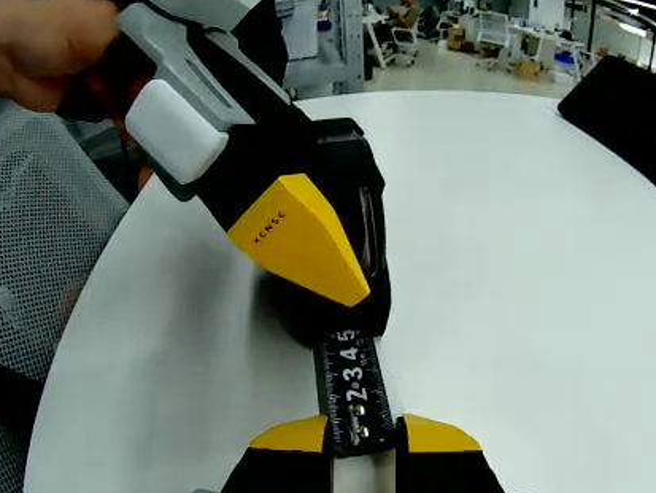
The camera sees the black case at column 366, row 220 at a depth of 127 millimeters.
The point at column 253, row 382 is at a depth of 144 millimeters.
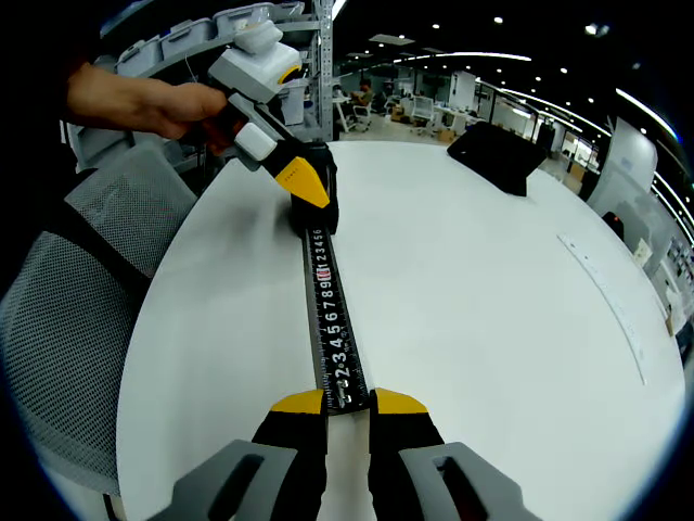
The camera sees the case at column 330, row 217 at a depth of 213 millimeters.
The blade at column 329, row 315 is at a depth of 144 millimeters.
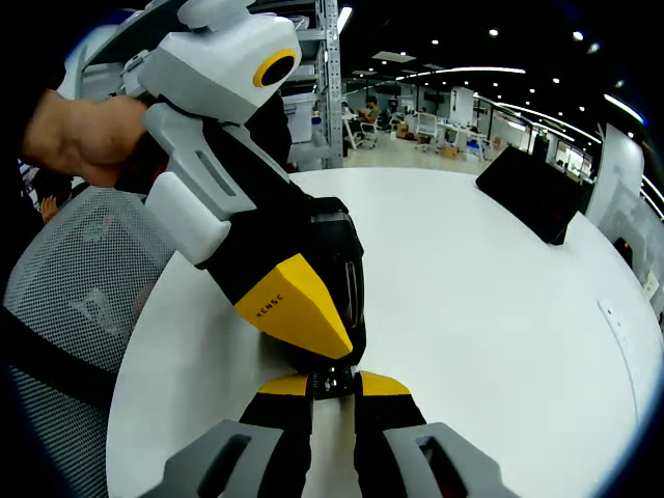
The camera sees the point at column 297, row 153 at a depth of 794 millimeters.
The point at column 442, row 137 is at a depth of 3060 millimeters.
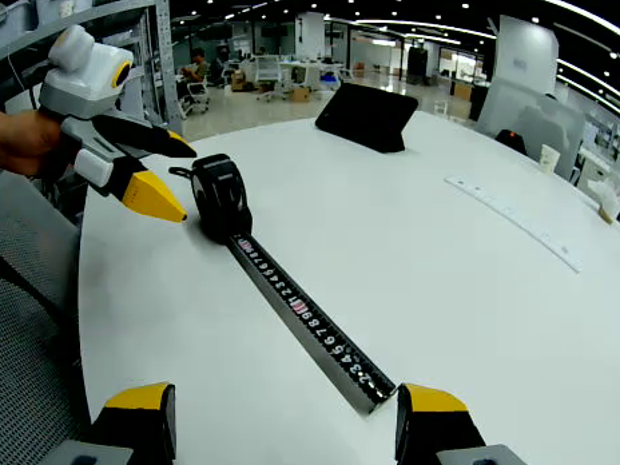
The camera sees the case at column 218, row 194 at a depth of 275 millimeters.
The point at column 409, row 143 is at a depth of 631 millimeters.
